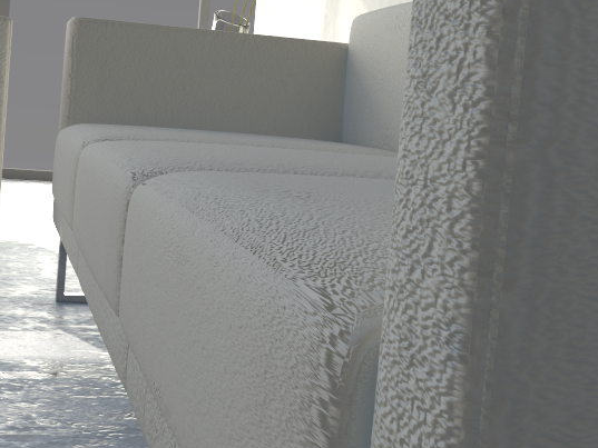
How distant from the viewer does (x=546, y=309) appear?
0.93 feet

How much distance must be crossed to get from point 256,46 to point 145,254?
1.39 metres

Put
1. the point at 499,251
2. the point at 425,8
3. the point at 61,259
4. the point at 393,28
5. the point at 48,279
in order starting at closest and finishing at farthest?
the point at 499,251 → the point at 425,8 → the point at 393,28 → the point at 61,259 → the point at 48,279

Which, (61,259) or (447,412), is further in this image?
(61,259)

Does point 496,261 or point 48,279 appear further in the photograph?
point 48,279

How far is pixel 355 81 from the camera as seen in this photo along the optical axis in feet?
6.73

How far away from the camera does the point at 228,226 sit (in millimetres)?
552

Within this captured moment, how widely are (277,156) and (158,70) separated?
954 millimetres

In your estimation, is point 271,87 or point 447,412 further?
point 271,87

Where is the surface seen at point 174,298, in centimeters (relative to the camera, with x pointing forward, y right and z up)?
(61, -8, -5)

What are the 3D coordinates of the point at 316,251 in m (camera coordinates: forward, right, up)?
(0.45, 0.01, -0.01)

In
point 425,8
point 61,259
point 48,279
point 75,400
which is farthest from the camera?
point 48,279

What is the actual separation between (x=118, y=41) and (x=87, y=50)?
7 centimetres

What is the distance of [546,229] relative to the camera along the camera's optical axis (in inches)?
11.1

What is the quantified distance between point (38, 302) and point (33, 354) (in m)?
0.40

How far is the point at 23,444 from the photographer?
3.96 feet

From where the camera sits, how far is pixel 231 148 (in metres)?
1.23

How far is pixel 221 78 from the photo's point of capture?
206 cm

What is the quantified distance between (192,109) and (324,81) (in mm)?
297

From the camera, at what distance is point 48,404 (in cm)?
137

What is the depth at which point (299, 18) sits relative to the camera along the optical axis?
3.27 m

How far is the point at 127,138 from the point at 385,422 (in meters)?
1.21

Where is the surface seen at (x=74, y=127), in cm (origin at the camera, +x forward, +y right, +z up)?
(177, -41, 18)
